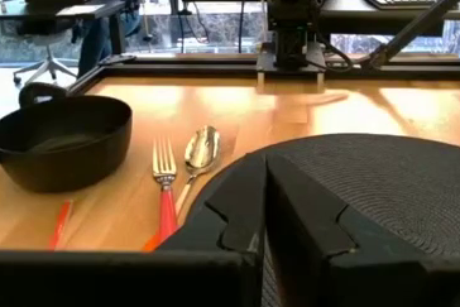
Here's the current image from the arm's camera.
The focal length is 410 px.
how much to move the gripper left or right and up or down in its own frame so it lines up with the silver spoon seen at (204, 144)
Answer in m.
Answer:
Aligning the claw with the silver spoon seen at (204, 144) in the tool frame takes 0.031 metres left and 0.165 metres down.
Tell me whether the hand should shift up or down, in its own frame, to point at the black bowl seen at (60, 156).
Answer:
For pointing at the black bowl seen at (60, 156), the required vertical shift in the gripper's own frame is down.
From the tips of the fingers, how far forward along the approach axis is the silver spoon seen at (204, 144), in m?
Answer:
0.359 metres along the approach axis.
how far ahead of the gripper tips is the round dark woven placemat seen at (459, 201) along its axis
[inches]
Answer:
9.6 inches or so.
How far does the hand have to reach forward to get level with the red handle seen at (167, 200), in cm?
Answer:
Around 26.2 centimetres forward.
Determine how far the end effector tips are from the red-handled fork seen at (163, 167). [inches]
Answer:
I'd put it at 15.1 inches.
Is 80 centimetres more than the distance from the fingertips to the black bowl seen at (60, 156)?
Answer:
Yes.
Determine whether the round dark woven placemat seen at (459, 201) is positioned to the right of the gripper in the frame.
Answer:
Yes.
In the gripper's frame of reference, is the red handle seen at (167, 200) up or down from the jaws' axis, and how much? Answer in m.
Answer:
The up/down move of the end effector in its own frame that lines it up with the red handle seen at (167, 200) is 0.181 metres down.
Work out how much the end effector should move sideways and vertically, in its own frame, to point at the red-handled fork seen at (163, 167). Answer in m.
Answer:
The gripper should go 0.077 metres left and 0.180 metres down.
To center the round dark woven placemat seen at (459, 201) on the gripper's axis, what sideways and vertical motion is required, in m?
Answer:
You'd move 0.223 metres right and 0.171 metres down.
